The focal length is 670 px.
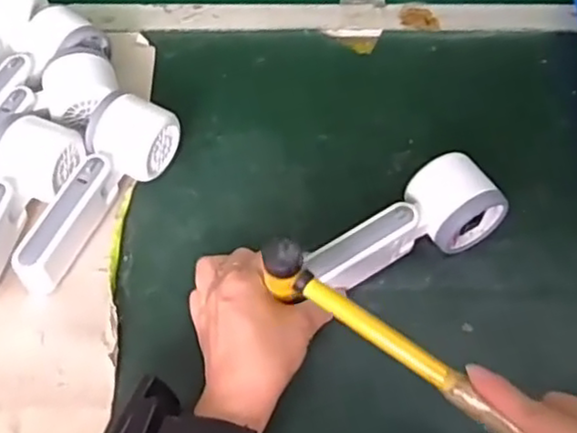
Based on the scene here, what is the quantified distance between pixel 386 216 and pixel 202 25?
0.296m

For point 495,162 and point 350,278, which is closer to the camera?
point 350,278

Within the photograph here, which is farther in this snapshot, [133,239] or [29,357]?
[133,239]

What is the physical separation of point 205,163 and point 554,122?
30.3cm

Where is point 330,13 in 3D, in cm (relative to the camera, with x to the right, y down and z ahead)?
(4.1, -20.2, 65.9)

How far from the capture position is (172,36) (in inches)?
25.05

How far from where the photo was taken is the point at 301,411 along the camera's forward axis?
43.5 centimetres

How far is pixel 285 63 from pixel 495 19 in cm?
22.7

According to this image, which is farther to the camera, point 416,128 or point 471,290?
point 416,128

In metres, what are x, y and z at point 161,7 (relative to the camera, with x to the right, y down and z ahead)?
(-0.125, -0.206, 0.654)

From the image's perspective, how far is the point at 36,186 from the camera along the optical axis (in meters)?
0.498

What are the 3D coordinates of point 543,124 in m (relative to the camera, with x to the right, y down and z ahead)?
(0.220, -0.080, 0.585)

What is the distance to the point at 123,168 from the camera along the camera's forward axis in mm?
515

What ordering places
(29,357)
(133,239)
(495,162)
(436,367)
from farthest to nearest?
(495,162) > (133,239) > (29,357) > (436,367)

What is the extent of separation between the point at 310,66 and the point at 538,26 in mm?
239

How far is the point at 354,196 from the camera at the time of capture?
541mm

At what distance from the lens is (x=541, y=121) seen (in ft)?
1.924

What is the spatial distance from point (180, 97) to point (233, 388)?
0.972ft

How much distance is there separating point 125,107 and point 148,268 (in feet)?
0.407

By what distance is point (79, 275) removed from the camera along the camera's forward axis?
487mm

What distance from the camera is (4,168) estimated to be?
49.3 cm

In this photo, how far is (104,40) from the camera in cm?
57.9

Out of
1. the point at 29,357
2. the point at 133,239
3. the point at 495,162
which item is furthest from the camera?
the point at 495,162
